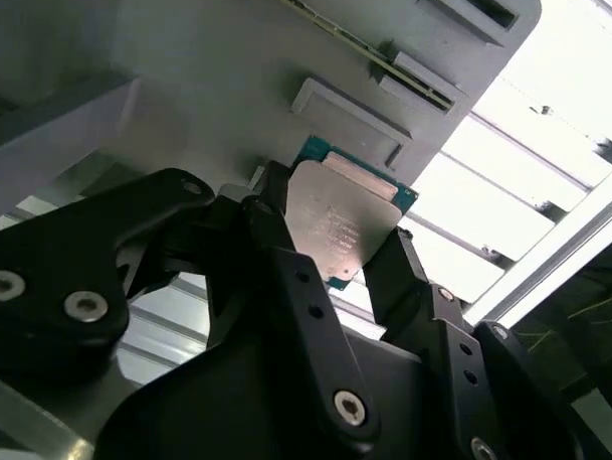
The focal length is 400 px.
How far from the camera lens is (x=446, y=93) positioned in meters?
0.160

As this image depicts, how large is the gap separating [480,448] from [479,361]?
0.028 meters

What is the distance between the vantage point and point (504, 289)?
250 mm

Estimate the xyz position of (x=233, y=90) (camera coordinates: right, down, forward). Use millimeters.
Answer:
(-34, -66, 187)

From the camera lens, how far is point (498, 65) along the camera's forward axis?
0.175m

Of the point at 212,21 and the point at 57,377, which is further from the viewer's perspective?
the point at 212,21

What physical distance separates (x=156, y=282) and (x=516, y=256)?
214mm

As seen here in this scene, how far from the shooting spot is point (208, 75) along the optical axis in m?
0.184

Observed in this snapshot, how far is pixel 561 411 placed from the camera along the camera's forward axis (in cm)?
8.7

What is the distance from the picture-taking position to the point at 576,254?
232 millimetres

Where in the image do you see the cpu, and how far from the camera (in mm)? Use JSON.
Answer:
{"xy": [342, 219], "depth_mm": 143}

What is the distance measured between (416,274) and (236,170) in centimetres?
11.7

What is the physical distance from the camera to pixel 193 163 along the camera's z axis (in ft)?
0.679

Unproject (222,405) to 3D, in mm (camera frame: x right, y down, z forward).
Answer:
(-13, 27, 62)

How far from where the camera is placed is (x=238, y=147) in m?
0.202

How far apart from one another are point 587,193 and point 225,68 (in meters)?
0.200

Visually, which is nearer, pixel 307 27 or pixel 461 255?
pixel 307 27

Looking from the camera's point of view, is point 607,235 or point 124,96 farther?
point 607,235
